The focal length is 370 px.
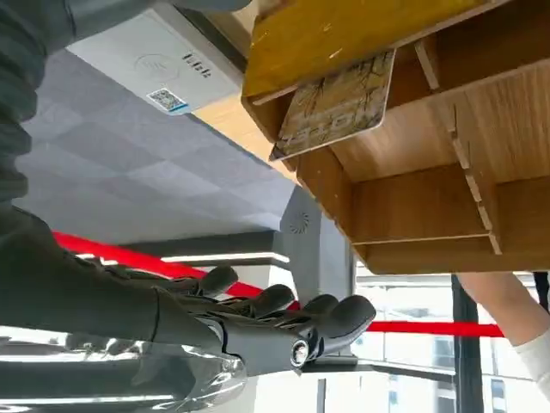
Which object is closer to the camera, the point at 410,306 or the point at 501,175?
the point at 501,175

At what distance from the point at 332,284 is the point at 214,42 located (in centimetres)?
125.1

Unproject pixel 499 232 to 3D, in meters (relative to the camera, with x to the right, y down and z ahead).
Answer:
(0.147, 0.017, 0.240)

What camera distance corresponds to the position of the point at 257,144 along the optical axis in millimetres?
406

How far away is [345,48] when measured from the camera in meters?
0.178

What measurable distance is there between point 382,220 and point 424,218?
0.102ft

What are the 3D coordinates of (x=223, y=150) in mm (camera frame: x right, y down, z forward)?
(-286, -310, 2057)

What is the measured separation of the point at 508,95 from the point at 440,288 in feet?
11.834

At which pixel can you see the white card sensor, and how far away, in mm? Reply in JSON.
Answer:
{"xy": [156, 64], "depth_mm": 252}

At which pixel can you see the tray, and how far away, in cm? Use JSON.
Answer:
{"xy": [514, 129], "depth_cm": 21.9}

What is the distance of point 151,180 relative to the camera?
259.6 cm

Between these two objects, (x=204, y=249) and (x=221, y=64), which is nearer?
(x=221, y=64)

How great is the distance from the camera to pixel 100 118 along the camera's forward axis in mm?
1894

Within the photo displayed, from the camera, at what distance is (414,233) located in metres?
0.255

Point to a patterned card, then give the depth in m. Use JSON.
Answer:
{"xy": [333, 103], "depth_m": 0.165}

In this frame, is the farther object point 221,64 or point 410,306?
point 410,306

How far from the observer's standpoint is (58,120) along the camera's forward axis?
6.459 feet

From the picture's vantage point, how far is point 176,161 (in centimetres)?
227.2

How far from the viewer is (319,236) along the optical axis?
1.371 metres

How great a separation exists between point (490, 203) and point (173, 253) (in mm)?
4009
